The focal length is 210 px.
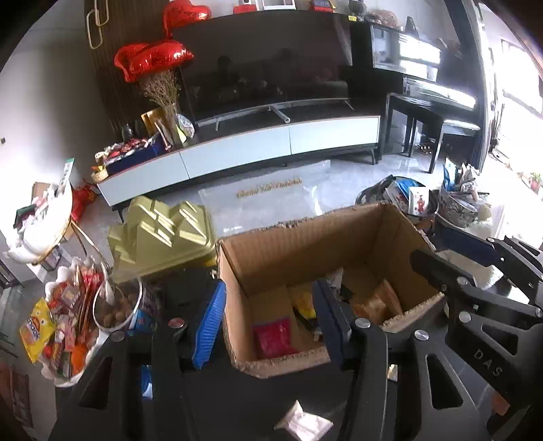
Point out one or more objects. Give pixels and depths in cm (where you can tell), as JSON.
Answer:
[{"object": "open cardboard box", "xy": [305, 237], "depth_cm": 26.6}, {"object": "white wrapped packet", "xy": [305, 424]}, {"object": "gold moulded tray", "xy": [160, 234], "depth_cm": 28.5}, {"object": "white dish", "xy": [73, 378]}, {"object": "dark table", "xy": [238, 407], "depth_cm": 21.8}, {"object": "pink packet", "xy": [273, 338], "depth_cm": 27.5}]

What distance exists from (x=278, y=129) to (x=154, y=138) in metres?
0.74

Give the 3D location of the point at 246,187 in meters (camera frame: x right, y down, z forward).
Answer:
(-0.033, -0.064, 0.301)

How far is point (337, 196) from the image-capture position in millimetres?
1173

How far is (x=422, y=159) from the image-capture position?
1420 mm

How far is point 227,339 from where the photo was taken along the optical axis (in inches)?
6.21

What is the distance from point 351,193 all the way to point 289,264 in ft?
3.42

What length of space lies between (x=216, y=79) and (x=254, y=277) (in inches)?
51.70

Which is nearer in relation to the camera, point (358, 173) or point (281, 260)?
point (281, 260)

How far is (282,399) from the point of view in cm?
22.4

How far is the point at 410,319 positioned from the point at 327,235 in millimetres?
152

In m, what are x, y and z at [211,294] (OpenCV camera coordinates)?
(-0.030, 0.034, 0.103)

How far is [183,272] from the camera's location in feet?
0.98

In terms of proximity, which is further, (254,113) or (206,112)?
(254,113)

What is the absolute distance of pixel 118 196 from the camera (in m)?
1.13

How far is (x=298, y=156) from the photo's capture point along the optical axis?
1267 mm

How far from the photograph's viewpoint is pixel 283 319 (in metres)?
0.30

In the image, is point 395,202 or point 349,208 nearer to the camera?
point 349,208
